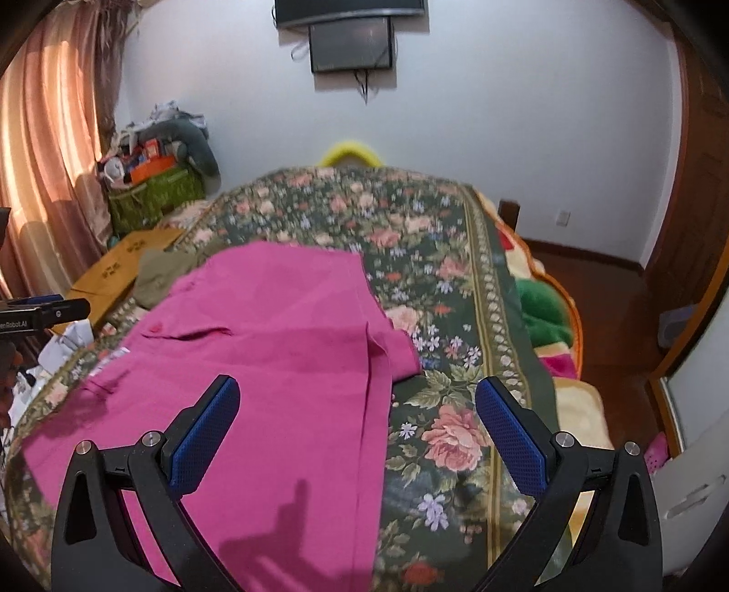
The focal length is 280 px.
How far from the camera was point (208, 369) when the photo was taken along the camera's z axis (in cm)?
23.7

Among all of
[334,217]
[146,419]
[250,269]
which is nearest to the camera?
[146,419]

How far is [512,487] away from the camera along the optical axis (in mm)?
145

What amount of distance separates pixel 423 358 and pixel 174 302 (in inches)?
12.91

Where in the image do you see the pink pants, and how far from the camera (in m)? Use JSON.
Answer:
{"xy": [255, 345], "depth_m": 0.265}

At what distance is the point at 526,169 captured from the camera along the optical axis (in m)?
1.18

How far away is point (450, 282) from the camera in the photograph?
36.4 centimetres

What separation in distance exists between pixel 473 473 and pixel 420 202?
1.720 ft

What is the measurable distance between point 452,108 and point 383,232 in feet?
3.52

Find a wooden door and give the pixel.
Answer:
(692,191)

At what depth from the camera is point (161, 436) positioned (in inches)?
2.57

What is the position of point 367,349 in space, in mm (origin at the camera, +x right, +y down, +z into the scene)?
(10, 41, 246)

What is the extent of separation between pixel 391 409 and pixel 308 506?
110 mm

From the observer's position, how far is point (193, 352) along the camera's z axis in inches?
10.21

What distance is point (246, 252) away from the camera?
388mm

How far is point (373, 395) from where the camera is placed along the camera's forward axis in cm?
23.2

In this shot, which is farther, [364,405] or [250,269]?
[250,269]

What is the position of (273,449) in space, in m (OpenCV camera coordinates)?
(-0.062, 0.109, 0.182)

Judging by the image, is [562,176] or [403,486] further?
[562,176]
